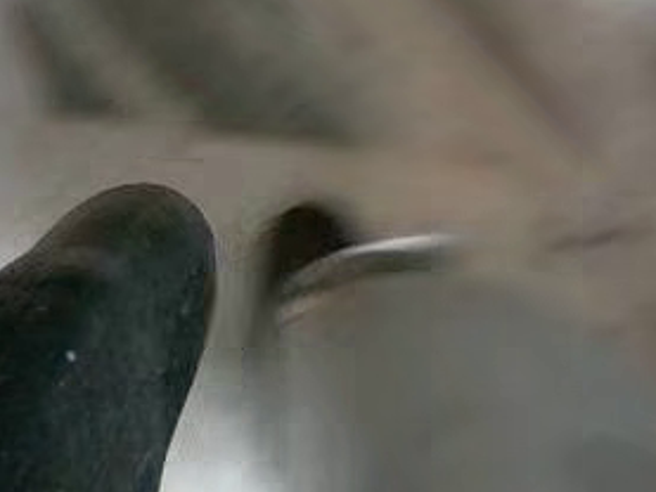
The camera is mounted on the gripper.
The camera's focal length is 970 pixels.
Compute the depth of pixel (124, 299) in camera coordinates.
7.9 centimetres

how far is it pixel (124, 443) to pixel (178, 277)
1.7 centimetres

Next, the distance between pixel (24, 268) and pixel (152, 467).
2.2 centimetres

What is the depth value of pixel (124, 443)?
8.0 centimetres

How far from the camera would you say pixel (152, 467) is?
8.8 centimetres

how about pixel (178, 277), is it farther than 20 centimetres from the camera
Nope

depth from camera for pixel (24, 268)
7.9 centimetres

